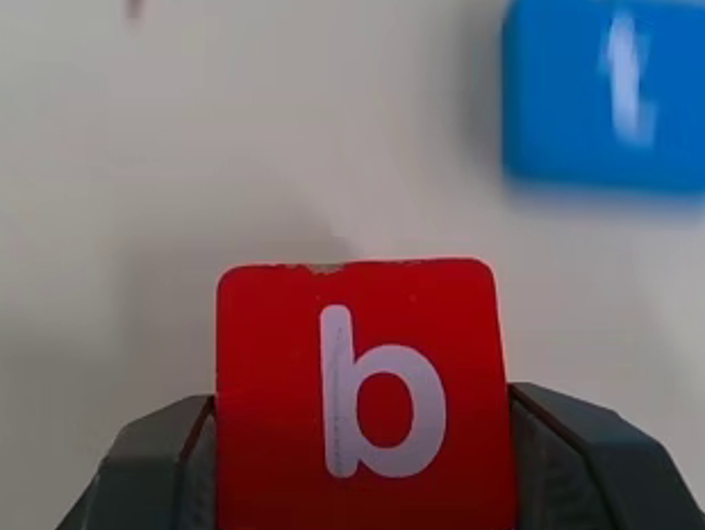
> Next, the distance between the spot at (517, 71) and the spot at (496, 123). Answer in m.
0.009 metres
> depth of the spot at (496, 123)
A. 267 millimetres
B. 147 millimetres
B.
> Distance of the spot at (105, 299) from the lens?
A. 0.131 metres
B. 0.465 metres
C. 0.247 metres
A.
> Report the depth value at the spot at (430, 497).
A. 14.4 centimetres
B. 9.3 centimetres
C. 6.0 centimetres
B.
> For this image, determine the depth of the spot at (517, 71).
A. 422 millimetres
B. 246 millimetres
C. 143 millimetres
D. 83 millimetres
C.
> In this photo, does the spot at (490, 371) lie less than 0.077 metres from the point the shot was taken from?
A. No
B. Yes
A.
